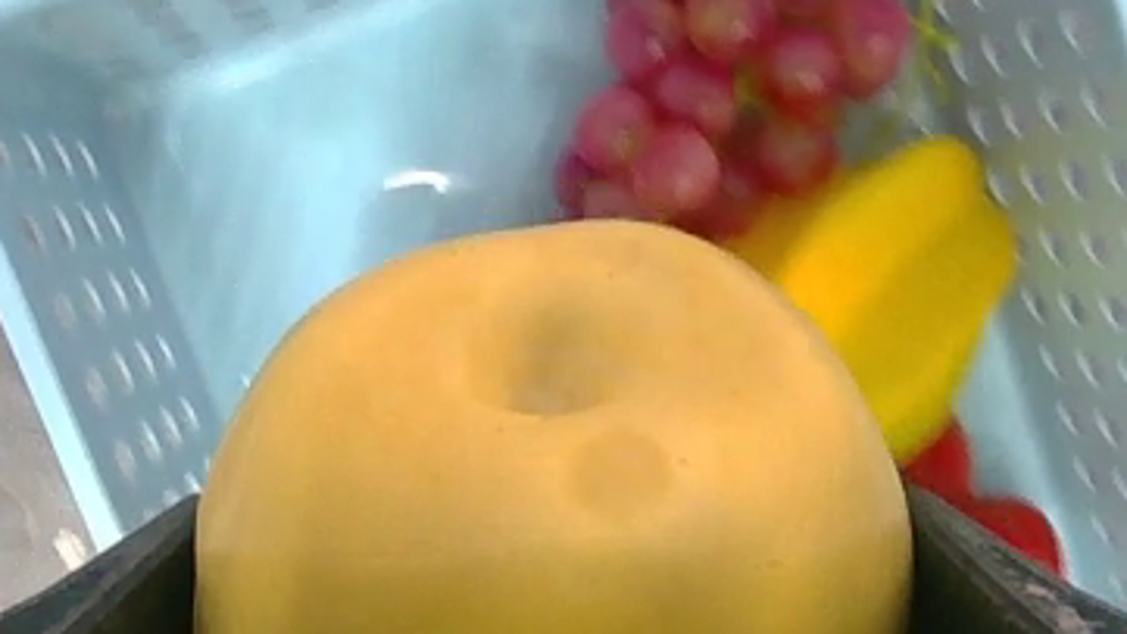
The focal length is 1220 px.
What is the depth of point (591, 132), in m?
0.26
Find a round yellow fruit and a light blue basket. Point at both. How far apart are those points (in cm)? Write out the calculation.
Round yellow fruit: pixel (554, 551), depth ≈ 10.2 cm
Light blue basket: pixel (95, 301), depth ≈ 23.5 cm
Gap across the image ≈ 9.5 cm
Depth gap = 23.5 − 10.2 = 13.3 cm
Total distance = √(gap across the image² + depth gap²) = √(9.5² + 13.3²) = 16.3 cm
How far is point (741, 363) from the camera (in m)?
0.12
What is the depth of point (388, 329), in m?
0.12
